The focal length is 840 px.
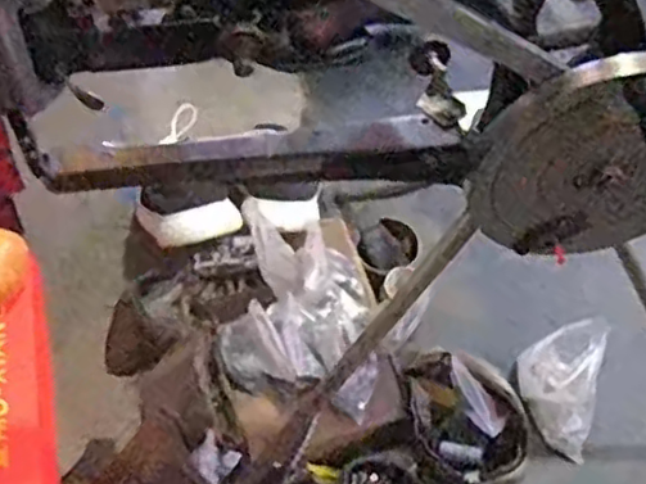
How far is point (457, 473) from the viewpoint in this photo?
0.78 metres

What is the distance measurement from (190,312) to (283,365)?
11.2 centimetres

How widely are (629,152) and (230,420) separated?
1.445ft

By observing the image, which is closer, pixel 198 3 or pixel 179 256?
pixel 198 3

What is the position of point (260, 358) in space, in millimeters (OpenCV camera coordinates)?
(-59, 109, 785)

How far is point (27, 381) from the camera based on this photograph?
745 mm

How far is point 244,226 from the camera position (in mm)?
824

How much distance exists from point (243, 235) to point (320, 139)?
1.064ft

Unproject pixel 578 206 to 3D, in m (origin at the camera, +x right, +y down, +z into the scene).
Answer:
(0.162, -0.023, 0.530)

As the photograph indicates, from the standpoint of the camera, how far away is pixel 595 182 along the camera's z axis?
1.682 feet

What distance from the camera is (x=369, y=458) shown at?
77.5 cm

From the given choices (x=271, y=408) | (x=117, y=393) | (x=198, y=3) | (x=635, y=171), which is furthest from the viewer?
(x=117, y=393)

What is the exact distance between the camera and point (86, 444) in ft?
2.68

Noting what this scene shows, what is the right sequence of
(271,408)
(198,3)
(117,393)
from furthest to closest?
(117,393) → (271,408) → (198,3)

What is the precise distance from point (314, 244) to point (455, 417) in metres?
0.21

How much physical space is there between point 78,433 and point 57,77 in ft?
1.62

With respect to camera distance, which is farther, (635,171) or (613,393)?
(613,393)

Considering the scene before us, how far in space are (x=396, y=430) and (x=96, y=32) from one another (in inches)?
19.65

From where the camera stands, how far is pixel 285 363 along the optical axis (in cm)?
76.2

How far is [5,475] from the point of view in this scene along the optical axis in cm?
68.8

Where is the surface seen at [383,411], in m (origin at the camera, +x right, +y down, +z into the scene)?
(0.056, 0.158, 0.788)

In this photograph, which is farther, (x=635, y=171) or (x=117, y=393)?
(x=117, y=393)

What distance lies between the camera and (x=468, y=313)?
989 mm
